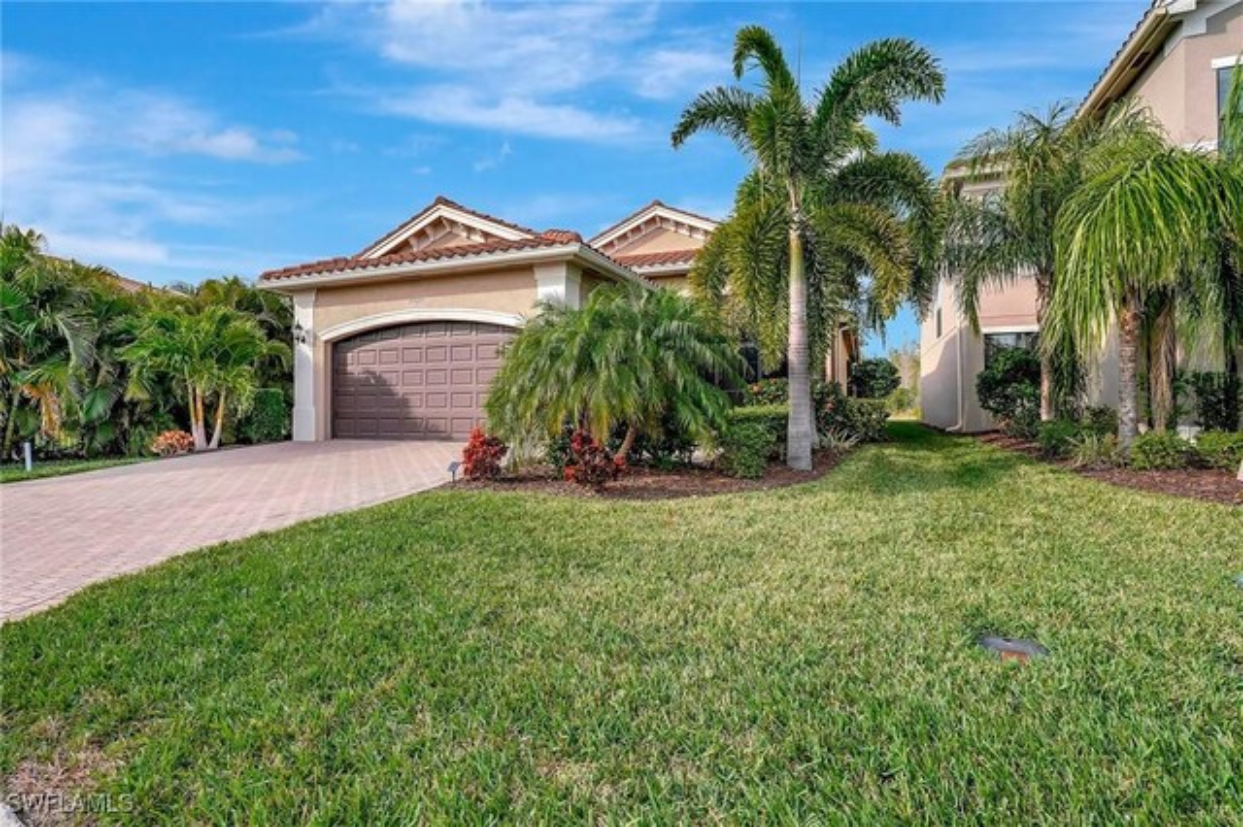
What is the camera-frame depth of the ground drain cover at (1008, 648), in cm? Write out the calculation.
Opposite edges: (978, 644), (1047, 653)
Actual size across the line of sight ≈ 38.9 cm
Apparent size = sqrt((1047 - 978)^2 + (653 - 644)^2) = 70 px
Focal length ≈ 610 px
Depth = focal length * actual size / apparent size = 610 * 38.9 / 70 = 339.0 cm
